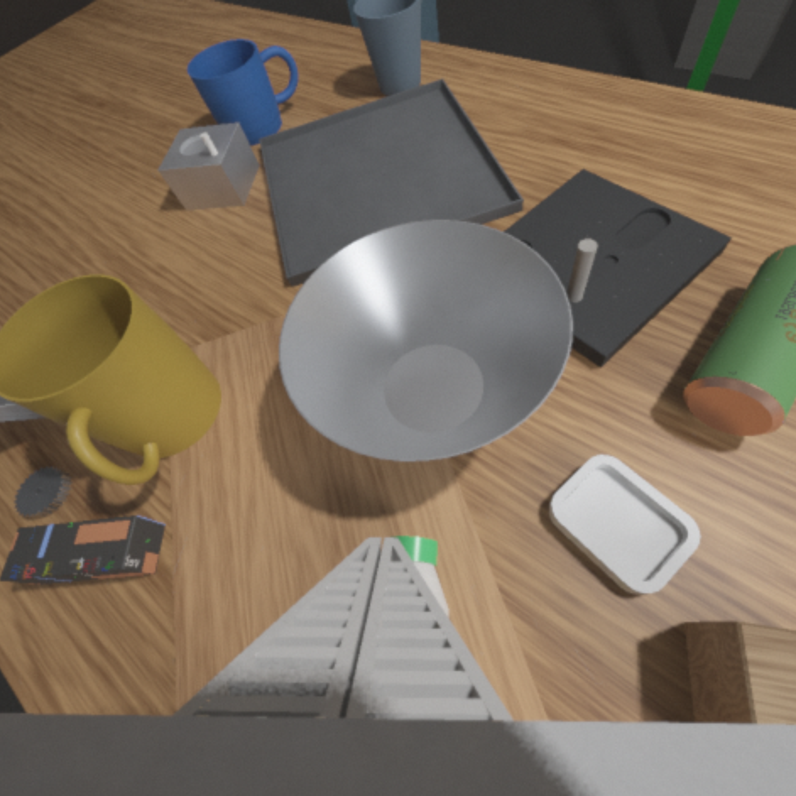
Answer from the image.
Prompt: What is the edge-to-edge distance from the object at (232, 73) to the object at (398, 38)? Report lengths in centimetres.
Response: 8.7 cm

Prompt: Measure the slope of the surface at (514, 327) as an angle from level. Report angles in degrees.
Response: 58°

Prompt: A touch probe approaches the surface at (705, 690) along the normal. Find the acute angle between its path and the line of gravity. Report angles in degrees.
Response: 90°

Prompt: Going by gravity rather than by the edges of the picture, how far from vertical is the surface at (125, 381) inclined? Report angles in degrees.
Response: 1°

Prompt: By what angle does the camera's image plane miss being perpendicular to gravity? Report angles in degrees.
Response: 30°

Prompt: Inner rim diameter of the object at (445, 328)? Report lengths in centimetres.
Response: 17.4 cm

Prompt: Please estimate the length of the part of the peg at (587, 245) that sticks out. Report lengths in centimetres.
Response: 5.1 cm

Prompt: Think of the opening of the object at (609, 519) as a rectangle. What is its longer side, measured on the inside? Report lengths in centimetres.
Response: 6.2 cm

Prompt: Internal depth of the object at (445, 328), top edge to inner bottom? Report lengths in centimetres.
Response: 7.8 cm

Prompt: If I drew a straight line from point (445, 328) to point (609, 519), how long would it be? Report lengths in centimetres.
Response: 17.7 cm

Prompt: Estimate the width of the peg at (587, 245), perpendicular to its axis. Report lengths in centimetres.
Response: 1.2 cm

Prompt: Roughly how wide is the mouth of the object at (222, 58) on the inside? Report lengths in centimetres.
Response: 7.7 cm

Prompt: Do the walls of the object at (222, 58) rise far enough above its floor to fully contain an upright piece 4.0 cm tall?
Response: yes

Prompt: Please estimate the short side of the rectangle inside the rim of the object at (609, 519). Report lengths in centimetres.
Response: 4.4 cm

